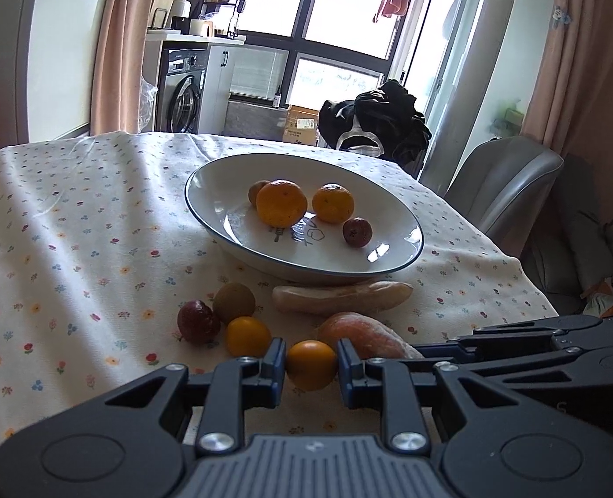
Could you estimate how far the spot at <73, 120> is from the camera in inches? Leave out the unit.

33.3

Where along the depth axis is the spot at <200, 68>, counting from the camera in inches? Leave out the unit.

69.0

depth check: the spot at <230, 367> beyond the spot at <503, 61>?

No.

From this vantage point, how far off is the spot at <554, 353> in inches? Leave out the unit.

4.3

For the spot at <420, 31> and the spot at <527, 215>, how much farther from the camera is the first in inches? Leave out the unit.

27.0

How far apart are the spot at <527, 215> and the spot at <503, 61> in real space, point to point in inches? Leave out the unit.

25.4

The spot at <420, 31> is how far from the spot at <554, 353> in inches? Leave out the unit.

93.2

